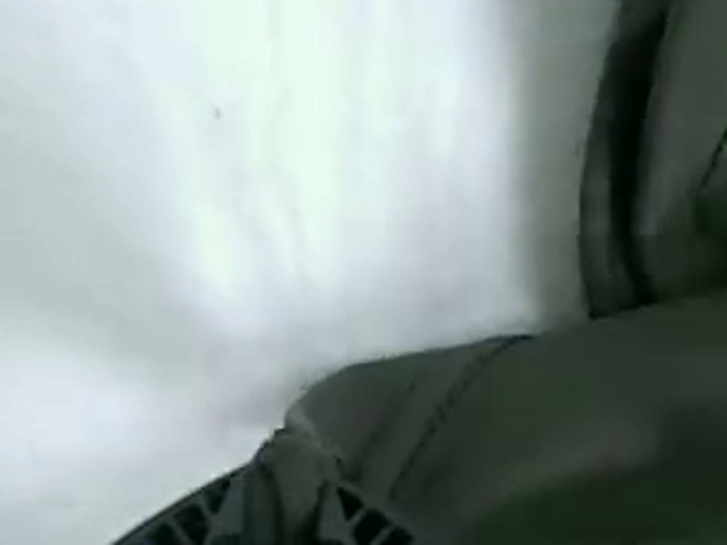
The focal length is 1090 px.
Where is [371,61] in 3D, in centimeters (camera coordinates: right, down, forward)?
(0.1, -2.6, 13.9)

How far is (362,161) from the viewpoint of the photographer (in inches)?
5.62

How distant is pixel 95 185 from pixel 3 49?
20 mm

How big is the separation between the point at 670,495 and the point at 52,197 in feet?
0.290

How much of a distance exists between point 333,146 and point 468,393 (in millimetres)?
37

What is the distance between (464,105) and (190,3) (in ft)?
0.118

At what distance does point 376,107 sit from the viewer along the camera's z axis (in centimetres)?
14.1

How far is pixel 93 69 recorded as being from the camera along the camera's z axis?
13.9 cm

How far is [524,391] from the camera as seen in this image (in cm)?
14.0

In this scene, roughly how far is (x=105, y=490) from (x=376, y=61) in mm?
73

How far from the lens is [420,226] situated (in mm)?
146

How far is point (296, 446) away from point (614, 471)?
0.132 ft

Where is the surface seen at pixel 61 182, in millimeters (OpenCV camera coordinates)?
(-39, -12, 143)

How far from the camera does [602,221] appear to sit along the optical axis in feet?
0.466

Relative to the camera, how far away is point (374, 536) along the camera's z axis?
0.383 ft

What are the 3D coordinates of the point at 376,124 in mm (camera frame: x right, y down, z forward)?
(2, -19, 141)

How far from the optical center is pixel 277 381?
0.153 metres

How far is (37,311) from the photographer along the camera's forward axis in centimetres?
14.9
